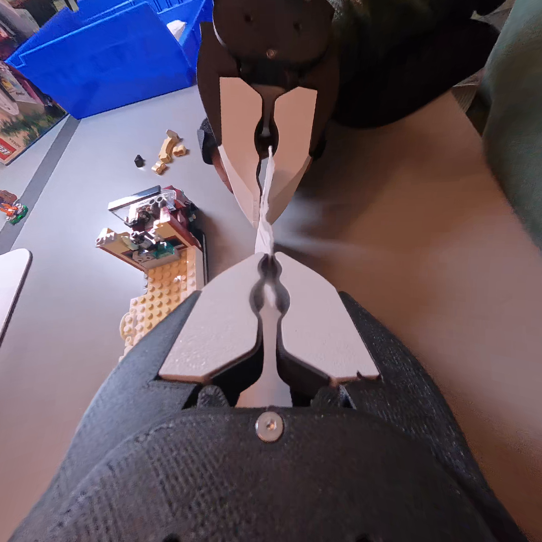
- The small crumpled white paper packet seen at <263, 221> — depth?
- About 14.8 centimeters
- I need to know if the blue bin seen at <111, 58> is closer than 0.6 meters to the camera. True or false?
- True
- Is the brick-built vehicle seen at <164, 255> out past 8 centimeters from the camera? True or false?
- True
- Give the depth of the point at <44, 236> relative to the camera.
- About 30.6 centimeters
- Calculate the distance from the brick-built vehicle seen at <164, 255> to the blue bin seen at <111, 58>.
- About 38.6 centimeters
